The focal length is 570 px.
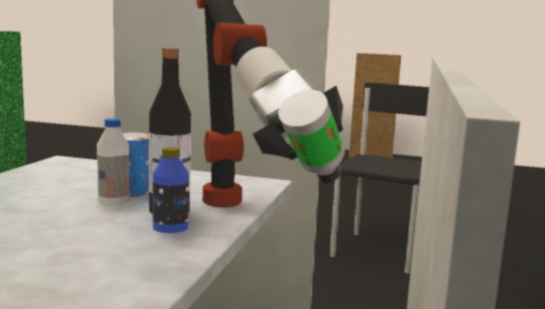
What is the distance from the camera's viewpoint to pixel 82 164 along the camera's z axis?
4.628 ft

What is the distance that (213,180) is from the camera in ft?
3.681

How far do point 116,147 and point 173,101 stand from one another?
156 millimetres

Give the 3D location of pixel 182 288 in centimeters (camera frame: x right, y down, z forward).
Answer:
(-11.9, 17.7, 75.3)

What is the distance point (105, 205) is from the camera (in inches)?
42.97

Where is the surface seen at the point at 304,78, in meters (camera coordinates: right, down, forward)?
(0.040, -0.094, 0.712)

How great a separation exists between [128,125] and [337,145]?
1.241 meters

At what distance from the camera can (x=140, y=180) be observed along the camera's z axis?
3.773 ft

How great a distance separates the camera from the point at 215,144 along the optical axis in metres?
1.089

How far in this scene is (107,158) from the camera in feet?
3.521

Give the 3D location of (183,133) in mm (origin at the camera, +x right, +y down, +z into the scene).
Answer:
(-159, -38, 1023)

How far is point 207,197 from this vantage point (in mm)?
1114

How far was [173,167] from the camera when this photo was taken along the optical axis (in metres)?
0.945

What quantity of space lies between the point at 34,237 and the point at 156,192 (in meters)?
0.203

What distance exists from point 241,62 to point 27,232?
0.466m

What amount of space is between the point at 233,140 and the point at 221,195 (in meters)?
0.109

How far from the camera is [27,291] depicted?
724 mm
